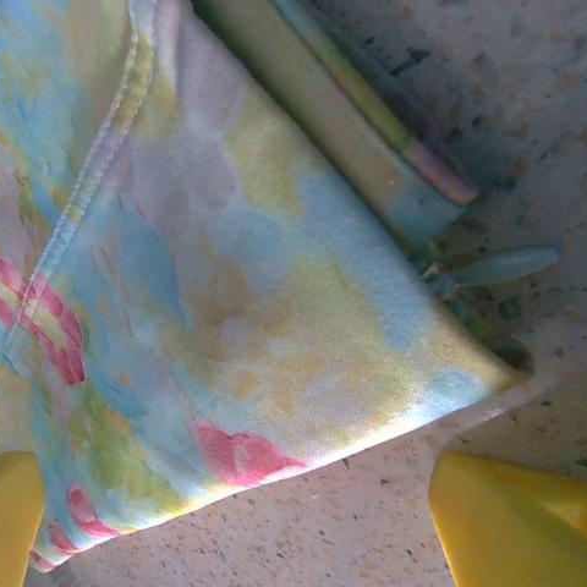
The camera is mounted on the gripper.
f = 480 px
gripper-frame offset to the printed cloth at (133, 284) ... 2 cm left, 3 cm up, 3 cm forward
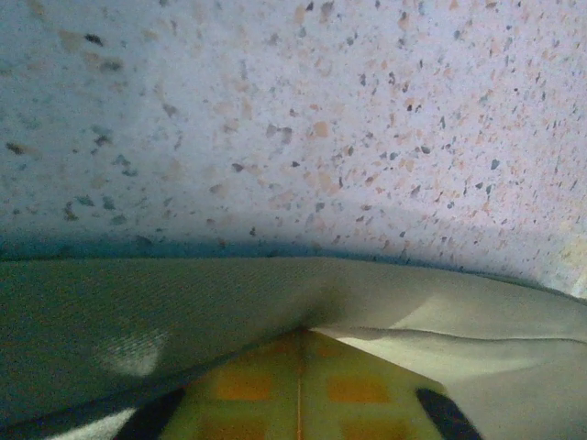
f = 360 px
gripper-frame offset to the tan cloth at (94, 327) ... 3 cm left, 3 cm up, 2 cm back
